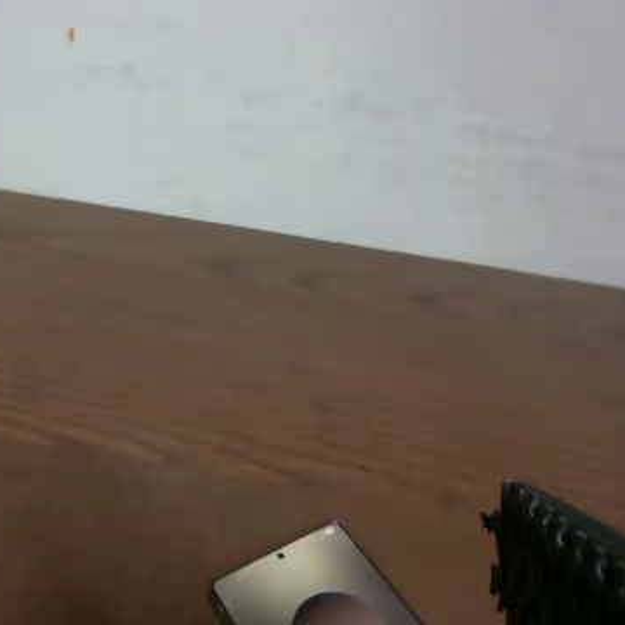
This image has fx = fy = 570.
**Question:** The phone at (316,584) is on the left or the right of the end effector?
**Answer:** Right

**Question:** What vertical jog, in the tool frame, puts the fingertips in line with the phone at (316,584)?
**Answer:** Down by 15.1 cm

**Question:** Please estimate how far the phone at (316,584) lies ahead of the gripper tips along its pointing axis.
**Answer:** 10.5 cm

